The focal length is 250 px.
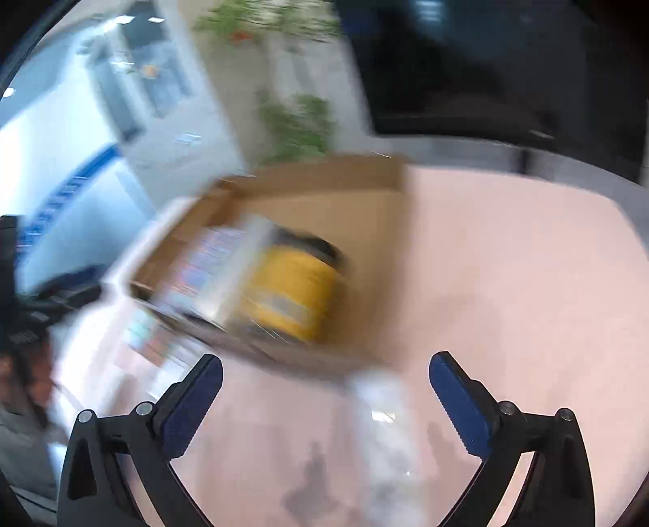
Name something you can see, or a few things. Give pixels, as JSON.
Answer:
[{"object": "blurred white packet", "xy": [385, 425]}]

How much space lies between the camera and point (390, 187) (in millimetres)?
387

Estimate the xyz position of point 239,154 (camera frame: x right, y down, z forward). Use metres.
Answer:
(-0.299, -0.432, 0.777)

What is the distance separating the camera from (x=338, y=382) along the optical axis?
0.691 feet

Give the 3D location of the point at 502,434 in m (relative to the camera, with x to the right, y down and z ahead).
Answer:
(0.054, 0.048, 0.049)

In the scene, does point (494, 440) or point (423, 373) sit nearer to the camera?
point (494, 440)

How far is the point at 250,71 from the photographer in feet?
2.173

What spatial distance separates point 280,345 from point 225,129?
804 mm

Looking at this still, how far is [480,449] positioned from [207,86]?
3.060 feet

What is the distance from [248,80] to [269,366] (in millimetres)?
950

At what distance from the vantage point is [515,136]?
1.435 feet

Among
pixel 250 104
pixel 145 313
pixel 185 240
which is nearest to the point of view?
pixel 145 313

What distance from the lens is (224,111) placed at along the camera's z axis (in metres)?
0.648

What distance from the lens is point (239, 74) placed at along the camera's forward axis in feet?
2.061

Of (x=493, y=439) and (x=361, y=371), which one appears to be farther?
(x=361, y=371)

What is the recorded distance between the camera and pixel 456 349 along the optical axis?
19.9 centimetres

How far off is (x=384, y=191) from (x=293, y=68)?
81.3 centimetres

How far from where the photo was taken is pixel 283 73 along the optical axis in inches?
30.25
